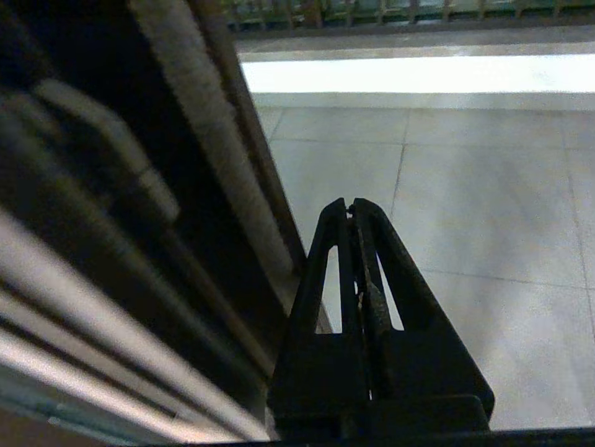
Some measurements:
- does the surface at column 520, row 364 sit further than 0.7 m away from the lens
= Yes.
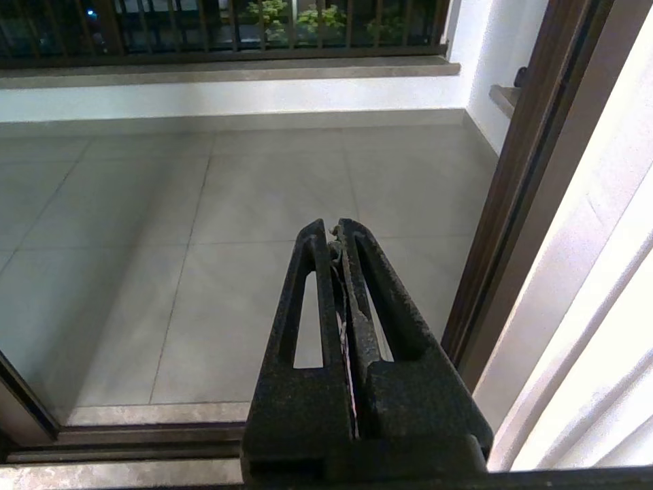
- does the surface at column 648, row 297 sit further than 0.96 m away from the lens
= No.
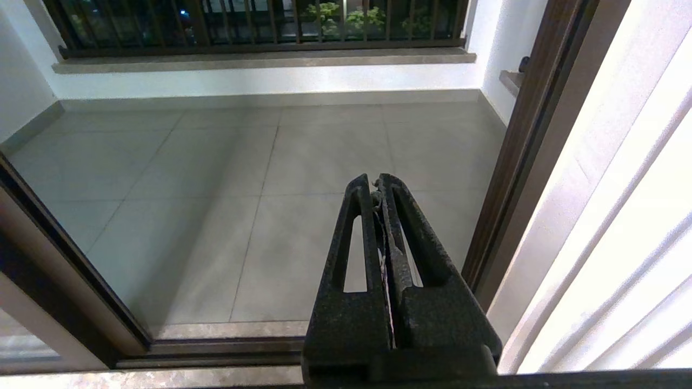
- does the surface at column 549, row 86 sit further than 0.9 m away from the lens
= No.
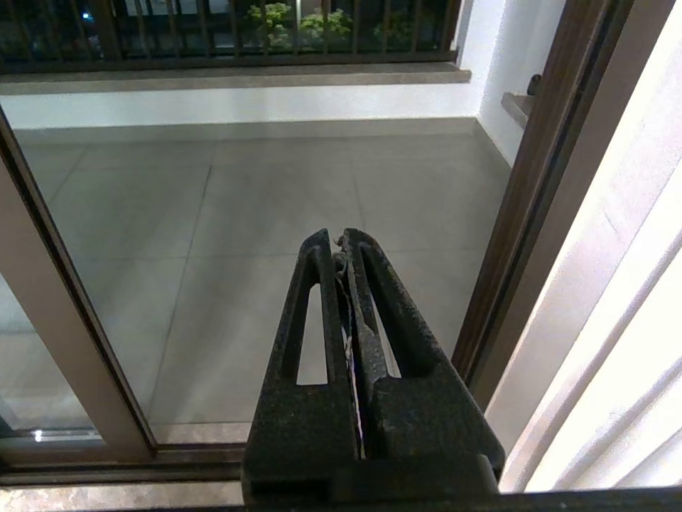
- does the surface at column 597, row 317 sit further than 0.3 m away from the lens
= Yes.
